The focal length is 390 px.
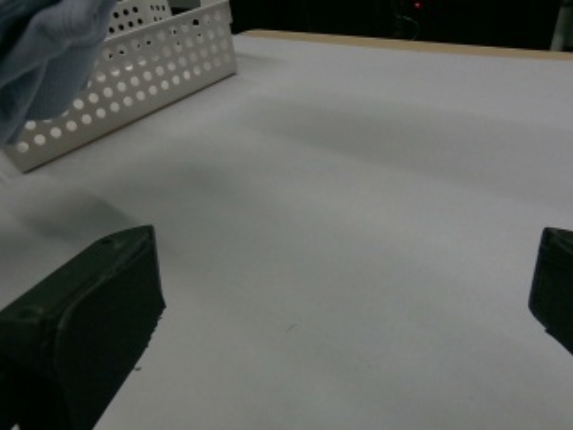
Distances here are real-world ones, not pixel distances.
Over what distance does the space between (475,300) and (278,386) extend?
101 millimetres

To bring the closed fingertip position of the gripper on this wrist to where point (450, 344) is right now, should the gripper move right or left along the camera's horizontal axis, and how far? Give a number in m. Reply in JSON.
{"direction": "right", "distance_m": 0.057}

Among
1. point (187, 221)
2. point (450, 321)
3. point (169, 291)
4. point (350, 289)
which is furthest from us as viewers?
point (187, 221)

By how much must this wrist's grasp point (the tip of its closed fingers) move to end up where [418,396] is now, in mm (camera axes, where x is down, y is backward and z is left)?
(67, -42, -38)

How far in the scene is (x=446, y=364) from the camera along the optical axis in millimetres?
162

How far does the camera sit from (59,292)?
6.3 cm

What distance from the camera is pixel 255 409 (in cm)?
16.2

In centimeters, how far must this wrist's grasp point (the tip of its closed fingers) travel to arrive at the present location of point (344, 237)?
12.4

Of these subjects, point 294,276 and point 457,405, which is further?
point 294,276

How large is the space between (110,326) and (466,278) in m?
0.176

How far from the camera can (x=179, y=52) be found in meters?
0.428

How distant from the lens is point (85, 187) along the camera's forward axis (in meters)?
0.336

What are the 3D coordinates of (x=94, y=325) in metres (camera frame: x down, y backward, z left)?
(0.018, -0.065, 0.031)

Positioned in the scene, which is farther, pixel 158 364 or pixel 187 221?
pixel 187 221

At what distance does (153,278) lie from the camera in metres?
0.082

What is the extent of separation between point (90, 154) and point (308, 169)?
0.221 m

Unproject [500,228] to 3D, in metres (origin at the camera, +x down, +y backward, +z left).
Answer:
(0.008, -0.217, -0.123)

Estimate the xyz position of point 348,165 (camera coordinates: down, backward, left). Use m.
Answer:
(-0.038, -0.294, -0.047)

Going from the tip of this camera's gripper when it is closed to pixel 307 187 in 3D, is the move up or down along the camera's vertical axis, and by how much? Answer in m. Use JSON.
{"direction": "up", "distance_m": 0.026}

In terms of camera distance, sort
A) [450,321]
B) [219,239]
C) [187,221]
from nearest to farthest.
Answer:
[450,321] → [219,239] → [187,221]

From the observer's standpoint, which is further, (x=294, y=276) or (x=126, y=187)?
(x=126, y=187)

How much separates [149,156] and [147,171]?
0.088ft

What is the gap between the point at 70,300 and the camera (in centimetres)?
6.1

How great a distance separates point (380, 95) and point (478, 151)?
0.135 m

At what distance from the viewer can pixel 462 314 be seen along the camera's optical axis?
0.179m

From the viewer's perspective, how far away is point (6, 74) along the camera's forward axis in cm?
22.5

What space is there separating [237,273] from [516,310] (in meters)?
0.145
